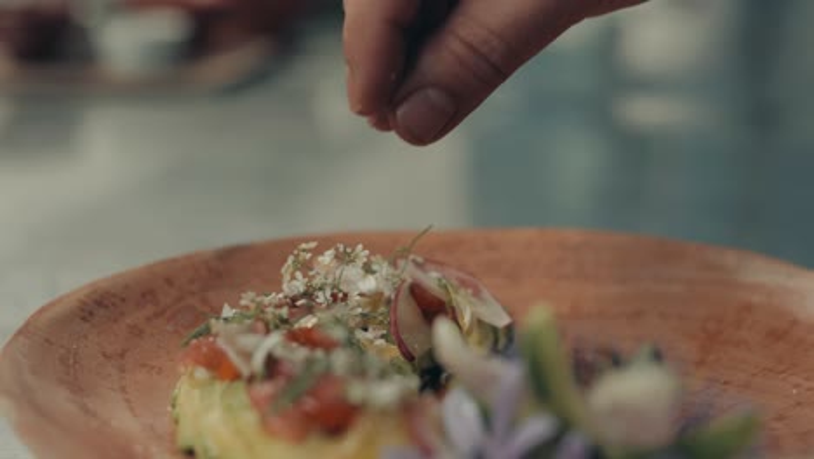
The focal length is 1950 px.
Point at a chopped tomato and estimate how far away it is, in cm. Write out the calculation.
Location: (305, 409)
Endpoints: (253, 404), (357, 411)
Size in pixels = √((357 - 253)² + (411 - 404)²) = 104 px
Physical size ≈ 2.1 cm
Depth = focal length · physical size / size in pixels = 1950 · 2.1 / 104 = 39.4 cm
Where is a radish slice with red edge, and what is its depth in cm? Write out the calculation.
Location: (460, 292)
Endpoints: (407, 261), (510, 322)
Size in pixels = √((510 - 407)² + (322 - 261)²) = 120 px
Physical size ≈ 2.8 cm
Depth = focal length · physical size / size in pixels = 1950 · 2.8 / 120 = 45.5 cm
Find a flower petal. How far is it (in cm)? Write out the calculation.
Location: (507, 400)
Endpoints: (496, 437), (517, 365)
Size in pixels = √((517 - 496)² + (437 - 365)²) = 75 px
Physical size ≈ 1.3 cm
Depth = focal length · physical size / size in pixels = 1950 · 1.3 / 75 = 33.8 cm
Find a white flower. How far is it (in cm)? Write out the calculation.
Location: (635, 405)
Endpoints: (590, 414), (679, 397)
Size in pixels = √((679 - 590)² + (414 - 397)²) = 91 px
Physical size ≈ 1.5 cm
Depth = focal length · physical size / size in pixels = 1950 · 1.5 / 91 = 32.1 cm
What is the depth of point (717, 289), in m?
0.505
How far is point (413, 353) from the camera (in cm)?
45.0
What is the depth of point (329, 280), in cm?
46.2
